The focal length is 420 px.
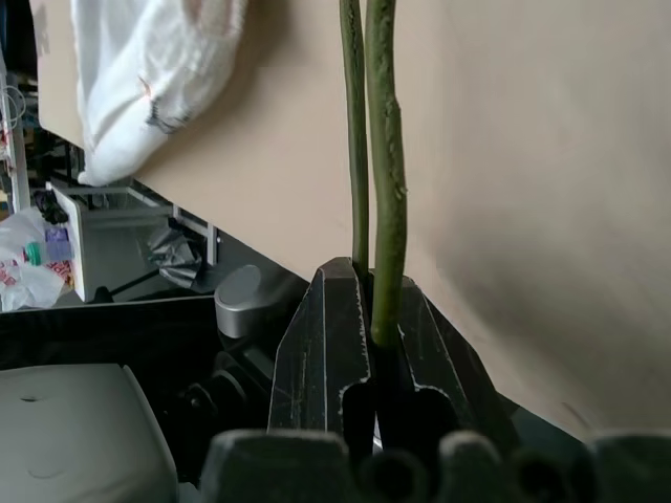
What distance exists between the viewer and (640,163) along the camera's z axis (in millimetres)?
92

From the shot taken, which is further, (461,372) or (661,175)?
(661,175)

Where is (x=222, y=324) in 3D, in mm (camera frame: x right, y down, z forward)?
(-112, 78, 437)

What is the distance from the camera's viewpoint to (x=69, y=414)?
24.9 centimetres

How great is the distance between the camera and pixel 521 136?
0.110m

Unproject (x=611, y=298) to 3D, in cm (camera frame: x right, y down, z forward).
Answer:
(6.8, 1.1, 9.9)

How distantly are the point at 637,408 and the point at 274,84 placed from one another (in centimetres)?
16.9

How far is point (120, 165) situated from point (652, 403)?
272 millimetres

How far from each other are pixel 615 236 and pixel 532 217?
0.065 feet

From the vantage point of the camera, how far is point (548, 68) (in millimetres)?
104

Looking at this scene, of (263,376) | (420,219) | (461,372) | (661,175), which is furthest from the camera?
(263,376)

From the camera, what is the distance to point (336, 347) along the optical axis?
6.1cm

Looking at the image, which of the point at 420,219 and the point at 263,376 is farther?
the point at 263,376

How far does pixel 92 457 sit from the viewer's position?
23.5 centimetres

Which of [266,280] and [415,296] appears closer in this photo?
[415,296]

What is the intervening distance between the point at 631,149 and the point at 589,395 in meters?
0.062

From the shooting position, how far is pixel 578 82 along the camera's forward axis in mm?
99

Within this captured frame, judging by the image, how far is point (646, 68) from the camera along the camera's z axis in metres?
0.090

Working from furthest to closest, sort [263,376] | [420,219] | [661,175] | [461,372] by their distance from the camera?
1. [263,376]
2. [420,219]
3. [661,175]
4. [461,372]

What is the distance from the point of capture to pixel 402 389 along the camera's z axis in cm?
6.1

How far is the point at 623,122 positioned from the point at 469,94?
0.133ft

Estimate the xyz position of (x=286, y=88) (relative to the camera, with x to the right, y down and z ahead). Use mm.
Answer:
(-18, -69, 175)

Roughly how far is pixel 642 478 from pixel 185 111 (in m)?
0.213
